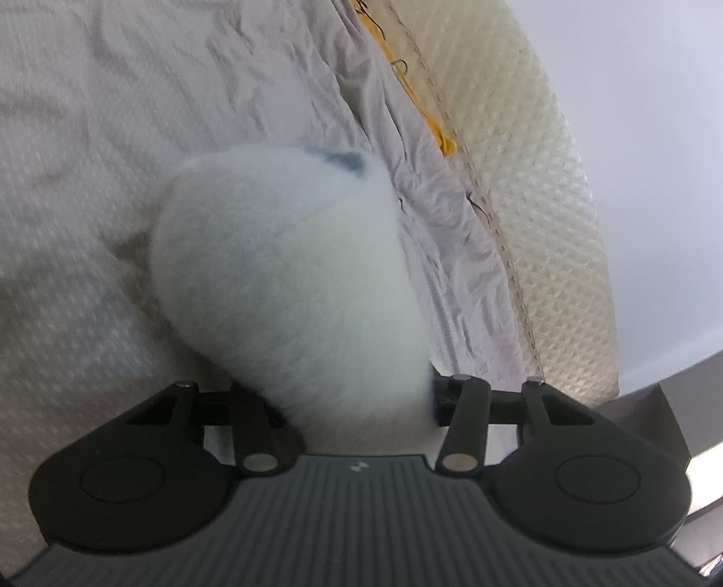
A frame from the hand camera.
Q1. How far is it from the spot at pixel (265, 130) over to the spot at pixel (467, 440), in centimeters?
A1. They're about 32.5 centimeters apart.

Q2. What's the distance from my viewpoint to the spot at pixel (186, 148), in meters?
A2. Somewhere near 0.210 meters.

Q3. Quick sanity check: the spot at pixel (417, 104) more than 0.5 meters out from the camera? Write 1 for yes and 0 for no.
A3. 1

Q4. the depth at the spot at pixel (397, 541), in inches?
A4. Depth: 1.6 inches.

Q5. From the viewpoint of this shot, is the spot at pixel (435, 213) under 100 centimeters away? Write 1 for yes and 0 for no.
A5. 1

